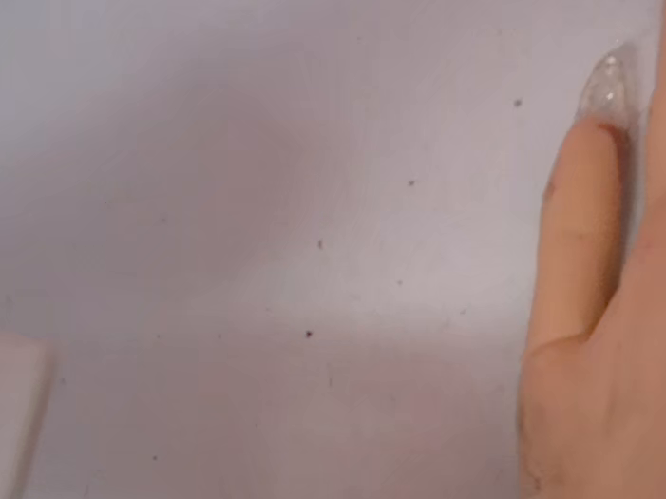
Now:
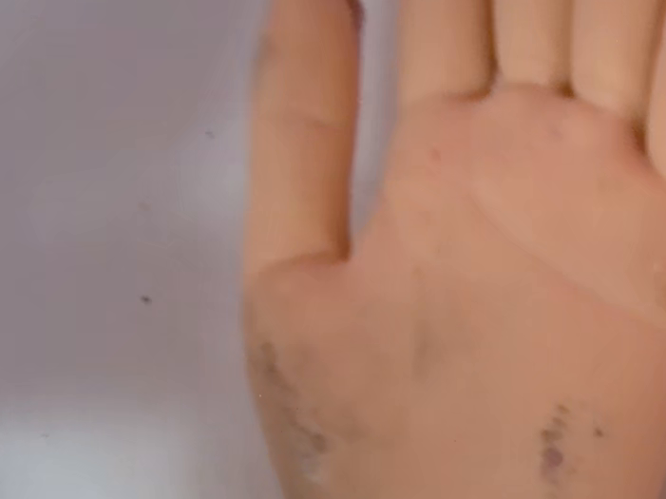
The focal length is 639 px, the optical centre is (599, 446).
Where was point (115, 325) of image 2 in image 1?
[274, 363]
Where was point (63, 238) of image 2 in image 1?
[218, 270]
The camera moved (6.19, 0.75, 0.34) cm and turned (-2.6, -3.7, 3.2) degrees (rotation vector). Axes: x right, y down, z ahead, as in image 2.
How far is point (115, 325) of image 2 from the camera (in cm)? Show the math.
Same point in image 1: (274, 363)
Lens distortion: small, but non-square pixels can throw off triangulation
Depth ≈ 19.9 cm
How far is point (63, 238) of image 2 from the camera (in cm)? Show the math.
Same point in image 1: (218, 270)
Lens distortion: small, but non-square pixels can throw off triangulation
Depth ≈ 20.7 cm
